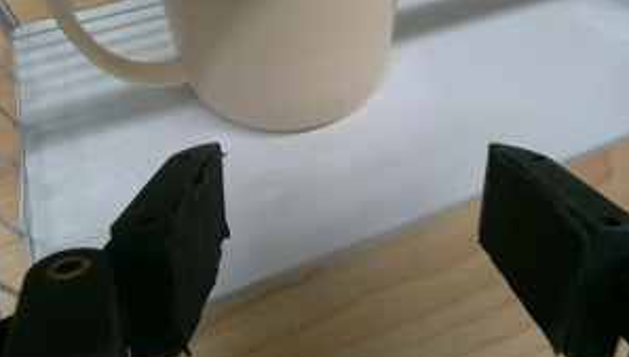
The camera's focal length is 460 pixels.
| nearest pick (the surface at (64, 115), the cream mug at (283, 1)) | the cream mug at (283, 1) |
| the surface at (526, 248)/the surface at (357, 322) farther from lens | the surface at (357, 322) |
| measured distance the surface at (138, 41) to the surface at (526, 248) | 18.2 cm |
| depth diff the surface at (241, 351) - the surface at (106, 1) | -7.5 cm |
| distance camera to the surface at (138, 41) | 20.2 cm |
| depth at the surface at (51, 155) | 17.3 cm |
